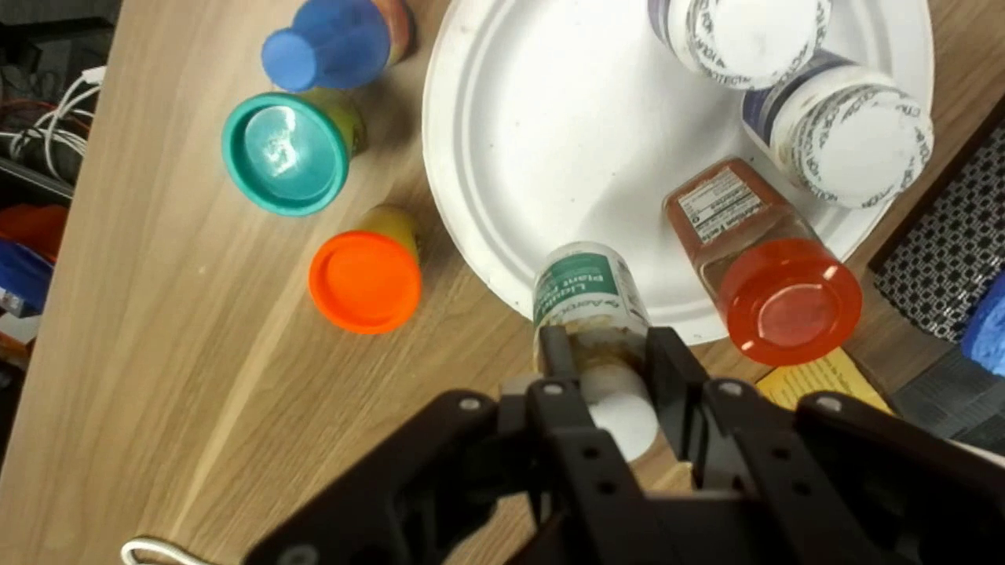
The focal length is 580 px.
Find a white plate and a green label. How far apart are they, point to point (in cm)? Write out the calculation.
White plate: pixel (574, 124), depth ~ 27.5 cm
Green label: pixel (577, 275), depth ~ 20.4 cm
Gap across the image ~ 7.4 cm
Depth gap = 27.5 - 20.4 = 7.1 cm
Distance = sqrt(gap across the image**2 + depth gap**2) = sqrt(7.4**2 + 7.1**2) = 10.3 cm
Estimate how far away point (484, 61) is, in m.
0.252
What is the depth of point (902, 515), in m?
0.108
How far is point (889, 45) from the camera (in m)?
0.234
